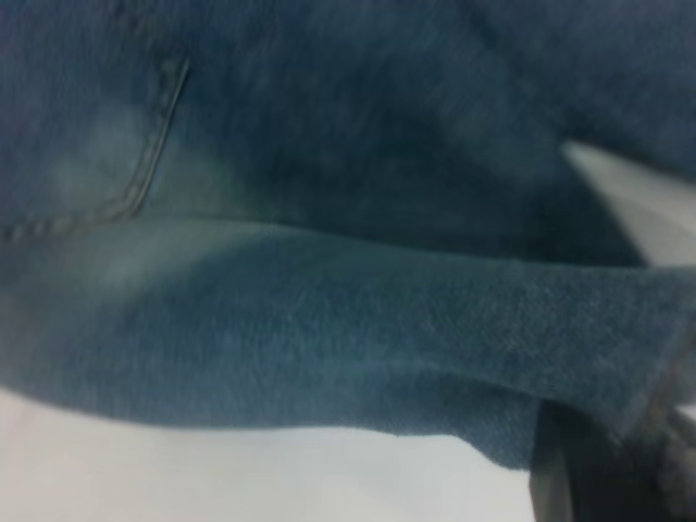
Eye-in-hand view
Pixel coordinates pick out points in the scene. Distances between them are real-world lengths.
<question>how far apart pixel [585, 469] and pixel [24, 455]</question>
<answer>approximately 304 mm</answer>
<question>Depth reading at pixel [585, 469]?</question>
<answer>approximately 98 mm</answer>
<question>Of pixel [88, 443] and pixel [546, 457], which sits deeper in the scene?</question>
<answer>pixel [88, 443]</answer>
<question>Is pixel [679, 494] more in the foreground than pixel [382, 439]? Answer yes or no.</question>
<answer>yes</answer>
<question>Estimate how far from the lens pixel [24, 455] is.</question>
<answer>approximately 326 mm</answer>
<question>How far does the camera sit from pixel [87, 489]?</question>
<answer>approximately 318 mm</answer>
